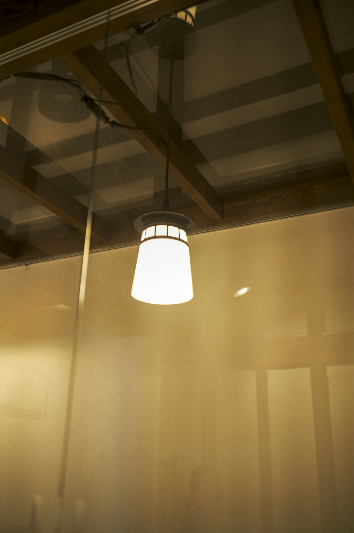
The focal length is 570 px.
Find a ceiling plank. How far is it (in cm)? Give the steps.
Location: (143, 119)
Opposite edges: (76, 50), (221, 218)
Size in pixels = √((221 - 76)² + (218 - 50)²) = 222 px
True size ≈ 66.7 cm
Depth = focal length × true size / size in pixels = 570 × 66.7 / 222 = 171.3 cm
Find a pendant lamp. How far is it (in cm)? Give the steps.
Location: (163, 258)
Opposite edges: (161, 303), (165, 210)
Size in pixels = √((165 - 161)² + (303 - 210)²) = 93 px
True size ≈ 25.5 cm
Depth = focal length × true size / size in pixels = 570 × 25.5 / 93 = 156.3 cm
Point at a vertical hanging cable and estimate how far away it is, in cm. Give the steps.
Location: (166, 180)
Opposite edges: (165, 210), (167, 142)
Size in pixels = √((167 - 165)² + (210 - 142)²) = 68 px
True size ≈ 19.9 cm
Depth = focal length × true size / size in pixels = 570 × 19.9 / 68 = 166.8 cm
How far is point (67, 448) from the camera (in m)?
1.555
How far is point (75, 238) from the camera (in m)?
1.794
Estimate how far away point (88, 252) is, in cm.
175.0
